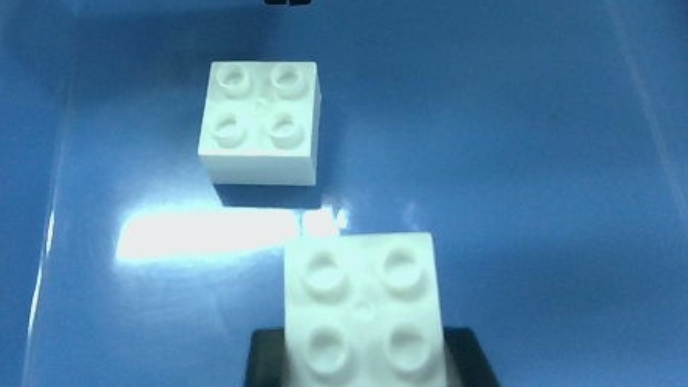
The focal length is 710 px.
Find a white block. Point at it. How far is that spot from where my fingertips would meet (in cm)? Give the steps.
Where the fingertips would meet: at (363, 378), depth ≈ 16.0 cm
White block: at (260, 129), depth ≈ 20.2 cm
Ahead = object depth − fingertip depth = 20.2 − 16.0 = 4.2 cm
Right of the fingertips ≈ -2.6 cm
Down from the fingertips ≈ -5.4 cm
Straight-line distance = √(ahead² + right² + down²) = √(4.2² + (-2.6)² + (-5.4)²) = 7.3 cm
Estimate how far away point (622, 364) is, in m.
0.180
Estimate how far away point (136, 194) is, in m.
0.218
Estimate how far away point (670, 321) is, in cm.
18.4
